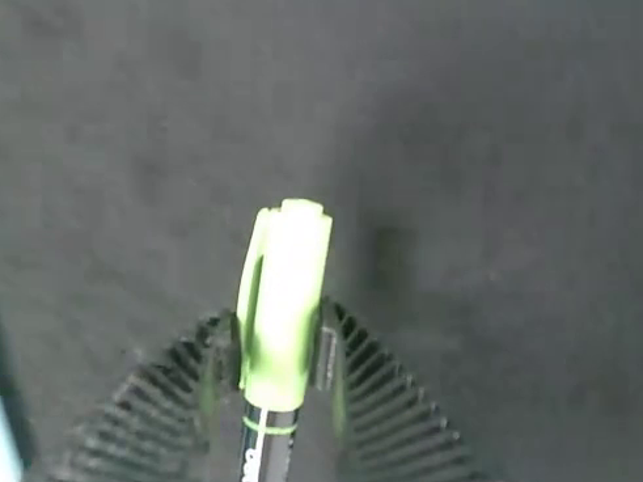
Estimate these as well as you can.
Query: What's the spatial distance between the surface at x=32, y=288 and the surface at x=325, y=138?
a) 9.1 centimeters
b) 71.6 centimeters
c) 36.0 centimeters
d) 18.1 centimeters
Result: a) 9.1 centimeters
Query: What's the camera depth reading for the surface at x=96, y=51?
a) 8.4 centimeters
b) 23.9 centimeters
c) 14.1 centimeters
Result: c) 14.1 centimeters
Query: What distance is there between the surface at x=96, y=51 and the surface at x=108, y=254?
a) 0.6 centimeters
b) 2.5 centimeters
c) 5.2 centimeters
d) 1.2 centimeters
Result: c) 5.2 centimeters
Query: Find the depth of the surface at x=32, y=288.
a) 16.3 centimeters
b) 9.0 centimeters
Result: a) 16.3 centimeters
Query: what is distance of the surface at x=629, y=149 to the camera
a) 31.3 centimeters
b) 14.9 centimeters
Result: b) 14.9 centimeters
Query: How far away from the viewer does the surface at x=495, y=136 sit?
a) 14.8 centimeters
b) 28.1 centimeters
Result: a) 14.8 centimeters
